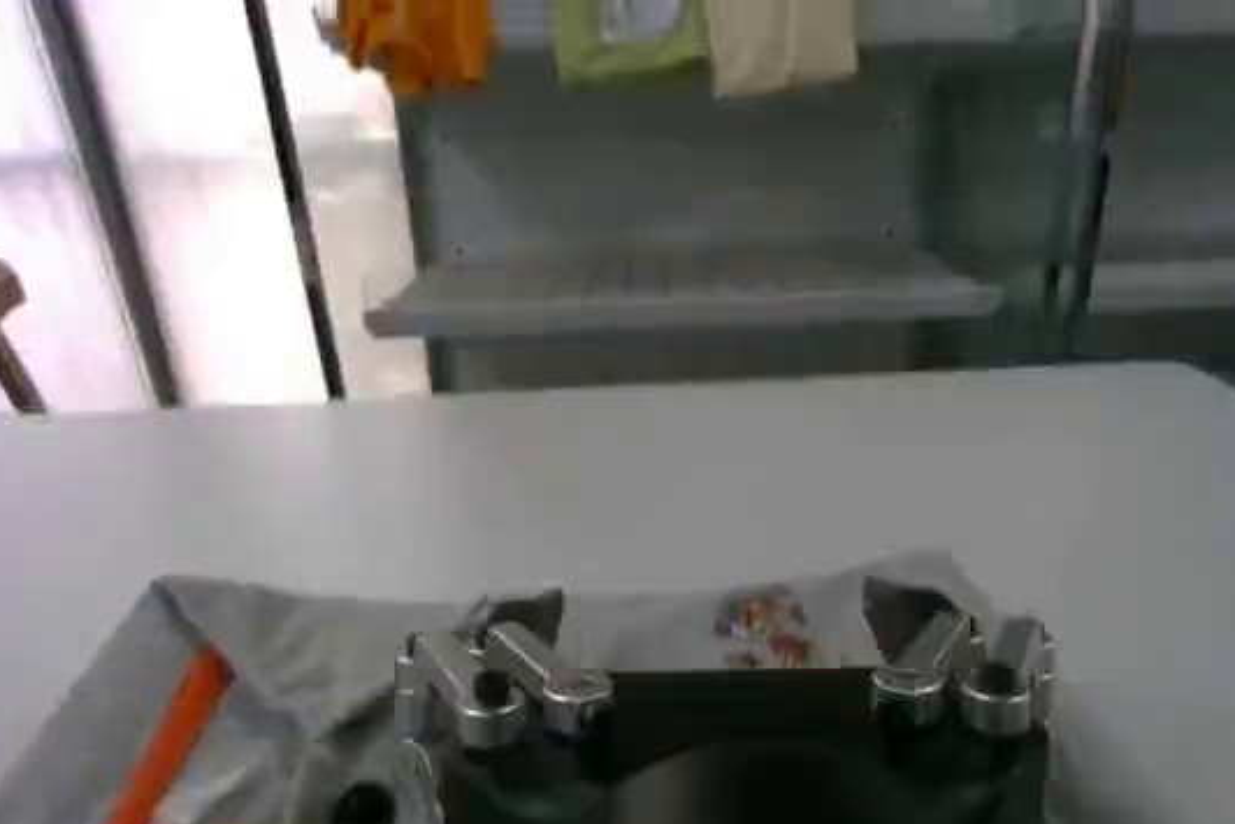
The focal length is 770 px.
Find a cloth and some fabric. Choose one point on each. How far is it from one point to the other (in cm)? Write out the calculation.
Cloth: pixel (781, 42), depth ≈ 96.3 cm
Fabric: pixel (595, 56), depth ≈ 94.9 cm
Gap in the image plane ≈ 23.3 cm
Depth gap = 96.3 − 94.9 = 1.4 cm
Distance = √(gap in the image plane² + depth gap²) = √(23.3² + 1.4²) = 23.3 cm
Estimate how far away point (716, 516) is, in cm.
38.5
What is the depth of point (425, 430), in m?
0.503
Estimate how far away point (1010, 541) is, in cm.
35.4
